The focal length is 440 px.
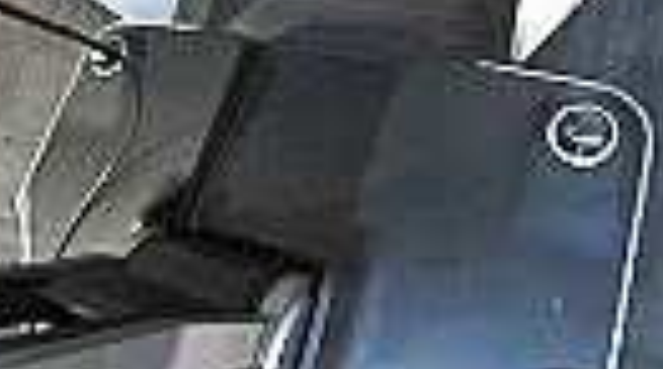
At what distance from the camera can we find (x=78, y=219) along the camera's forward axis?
0.529 meters

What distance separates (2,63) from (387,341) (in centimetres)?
107.3

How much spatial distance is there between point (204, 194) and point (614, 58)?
62.3cm

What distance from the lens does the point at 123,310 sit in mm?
276

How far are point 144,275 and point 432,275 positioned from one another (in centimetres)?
25.6

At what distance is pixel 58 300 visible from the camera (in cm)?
28.3

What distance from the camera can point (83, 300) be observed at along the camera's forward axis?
0.932 ft

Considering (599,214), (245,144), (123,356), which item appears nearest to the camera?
(123,356)

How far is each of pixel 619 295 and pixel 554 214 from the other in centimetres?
8.1

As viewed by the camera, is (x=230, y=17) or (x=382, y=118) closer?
(x=382, y=118)

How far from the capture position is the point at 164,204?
19.05 inches

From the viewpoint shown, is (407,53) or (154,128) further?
(407,53)

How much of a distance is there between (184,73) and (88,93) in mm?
141

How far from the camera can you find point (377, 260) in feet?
1.390

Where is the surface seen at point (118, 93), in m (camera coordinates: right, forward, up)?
(-0.271, 0.561, 0.116)

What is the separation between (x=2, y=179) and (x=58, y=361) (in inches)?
37.39

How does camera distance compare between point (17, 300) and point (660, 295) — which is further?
point (660, 295)

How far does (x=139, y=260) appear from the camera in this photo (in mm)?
395

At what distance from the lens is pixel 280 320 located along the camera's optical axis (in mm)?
352

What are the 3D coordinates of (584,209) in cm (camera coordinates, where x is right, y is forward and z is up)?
(22.2, 38.6, -2.2)

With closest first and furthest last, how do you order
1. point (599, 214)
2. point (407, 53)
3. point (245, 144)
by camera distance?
point (599, 214)
point (245, 144)
point (407, 53)

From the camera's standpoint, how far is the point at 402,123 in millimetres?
454

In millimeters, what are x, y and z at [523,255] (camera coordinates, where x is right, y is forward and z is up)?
(171, 391, -63)
